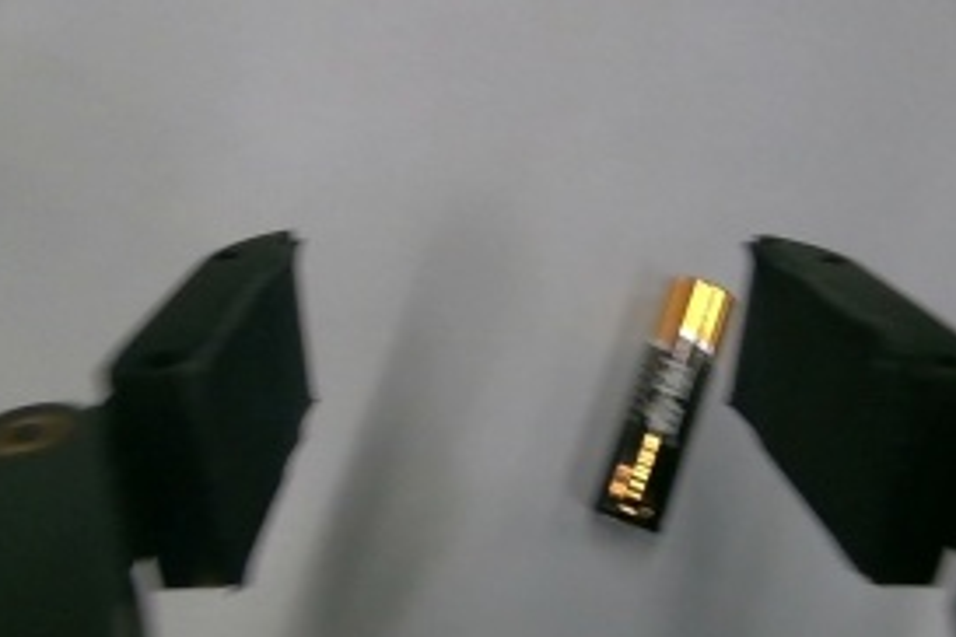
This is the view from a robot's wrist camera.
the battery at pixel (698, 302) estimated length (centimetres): 4.8
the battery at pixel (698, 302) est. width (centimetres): 1.2
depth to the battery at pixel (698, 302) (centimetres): 14.6
